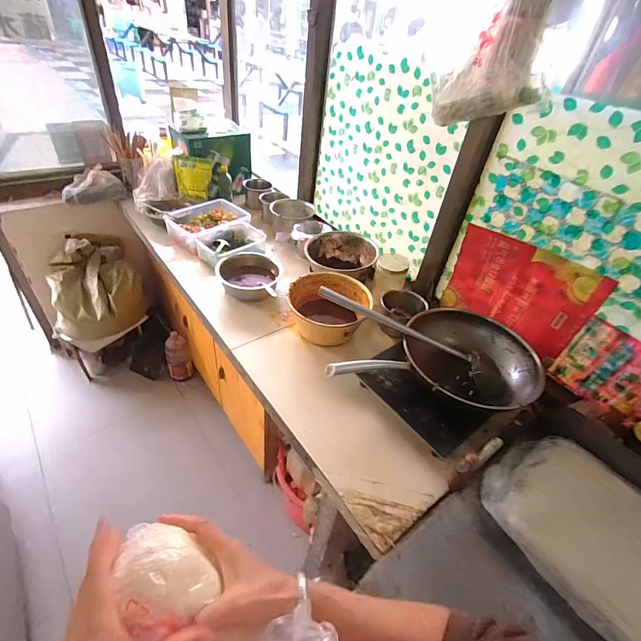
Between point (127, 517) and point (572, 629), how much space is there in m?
1.556

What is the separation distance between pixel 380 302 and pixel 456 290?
9.60 inches

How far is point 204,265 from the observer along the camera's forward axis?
1346 millimetres

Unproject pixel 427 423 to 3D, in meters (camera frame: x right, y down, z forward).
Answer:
(0.250, 0.239, 0.838)

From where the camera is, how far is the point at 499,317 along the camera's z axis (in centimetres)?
103.8

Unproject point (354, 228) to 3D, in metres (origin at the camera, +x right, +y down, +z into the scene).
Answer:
(0.133, -0.363, 1.425)

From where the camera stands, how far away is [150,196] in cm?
153.9

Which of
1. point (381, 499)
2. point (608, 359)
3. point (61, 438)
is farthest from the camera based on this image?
point (61, 438)

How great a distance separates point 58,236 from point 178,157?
2.214 ft

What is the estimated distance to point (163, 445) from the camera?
169.5 cm

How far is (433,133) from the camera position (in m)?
1.026

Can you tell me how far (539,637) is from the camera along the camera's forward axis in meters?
0.603

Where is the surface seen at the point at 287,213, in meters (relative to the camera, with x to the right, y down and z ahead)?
(-0.139, -0.449, 1.507)

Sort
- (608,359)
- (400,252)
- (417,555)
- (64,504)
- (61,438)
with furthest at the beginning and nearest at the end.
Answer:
(61,438) → (64,504) → (400,252) → (608,359) → (417,555)

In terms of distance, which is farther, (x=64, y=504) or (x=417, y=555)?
(x=64, y=504)

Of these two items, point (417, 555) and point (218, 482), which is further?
point (218, 482)

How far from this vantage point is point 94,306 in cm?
161.2

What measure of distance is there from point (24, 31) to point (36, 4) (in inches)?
4.11

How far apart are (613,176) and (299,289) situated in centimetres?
79.3

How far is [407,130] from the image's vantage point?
1.091 metres

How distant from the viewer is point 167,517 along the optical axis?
0.414 metres

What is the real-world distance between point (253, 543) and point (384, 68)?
1.710 metres

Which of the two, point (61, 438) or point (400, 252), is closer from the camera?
point (400, 252)
